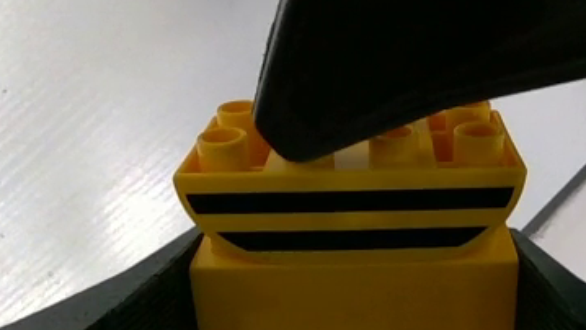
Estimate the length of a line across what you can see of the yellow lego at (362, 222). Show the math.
Real size ≈ 5.5 cm
Endpoints: (196, 222), (505, 222)
Apparent size = 505 - 196 = 309 px
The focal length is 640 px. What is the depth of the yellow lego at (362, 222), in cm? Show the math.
Depth = focal length * real size / apparent size = 640 * 5.5 / 309 = 11.4 cm
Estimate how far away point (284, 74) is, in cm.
9.2
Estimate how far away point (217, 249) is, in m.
0.12
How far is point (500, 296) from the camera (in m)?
0.12
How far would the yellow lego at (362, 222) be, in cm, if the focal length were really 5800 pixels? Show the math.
Depth = focal length * real size / apparent size = 5800 * 5.5 / 309 = 103.2 cm
